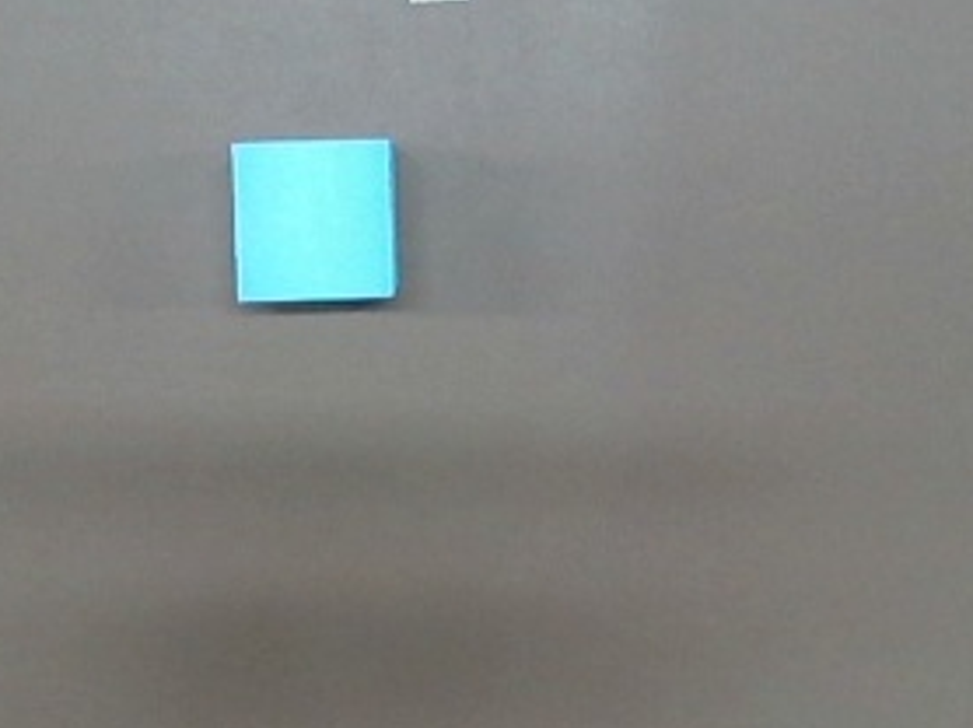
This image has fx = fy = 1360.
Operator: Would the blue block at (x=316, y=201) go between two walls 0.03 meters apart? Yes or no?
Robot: No.
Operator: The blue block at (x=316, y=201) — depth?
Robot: Roughly 51.8 centimeters.
